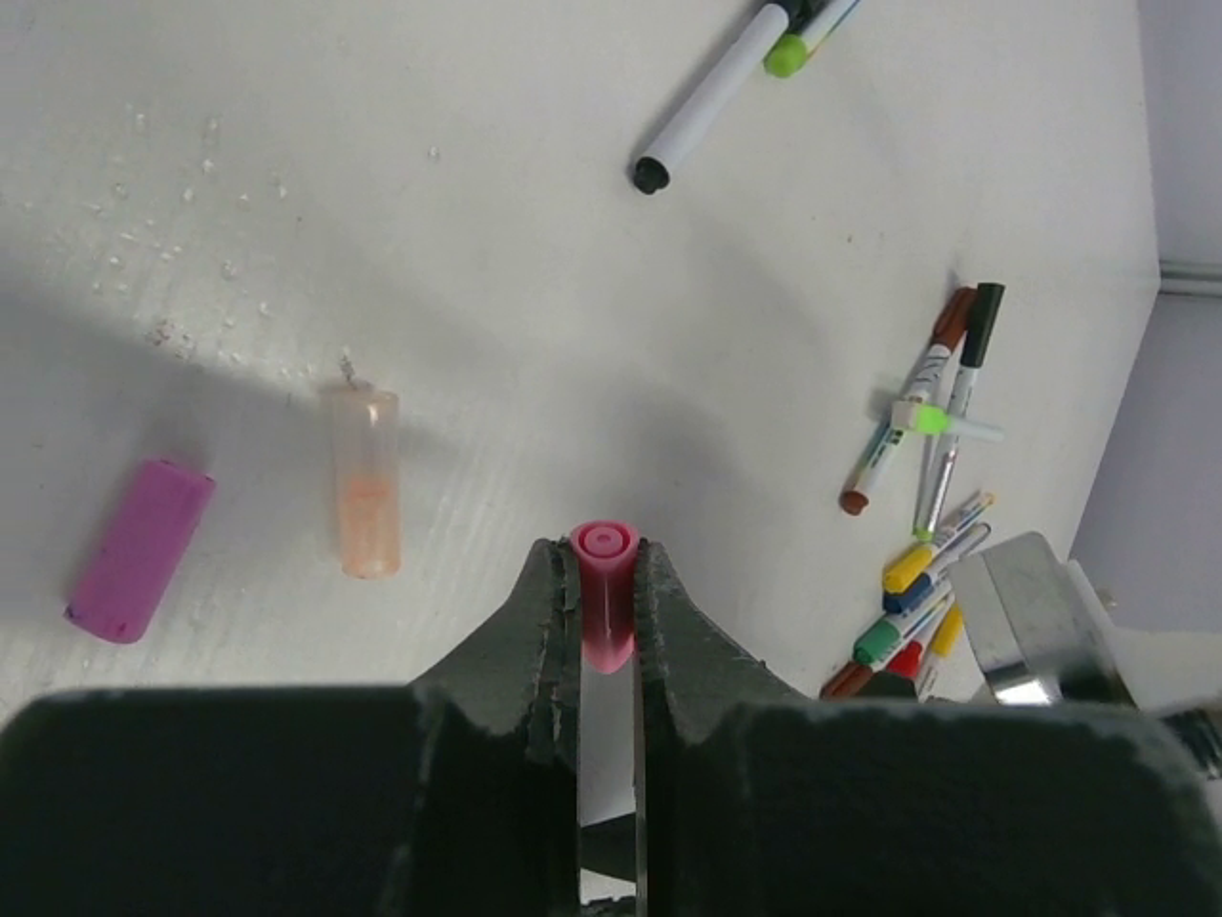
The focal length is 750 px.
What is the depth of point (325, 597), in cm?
16.0
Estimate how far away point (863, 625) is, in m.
0.393
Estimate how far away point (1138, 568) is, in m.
0.757
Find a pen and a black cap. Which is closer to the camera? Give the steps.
Pen: at (936, 486), depth ≈ 39.7 cm
Black cap: at (982, 316), depth ≈ 35.8 cm
Compare the depths: 35.8 < 39.7
Closer to the camera: black cap
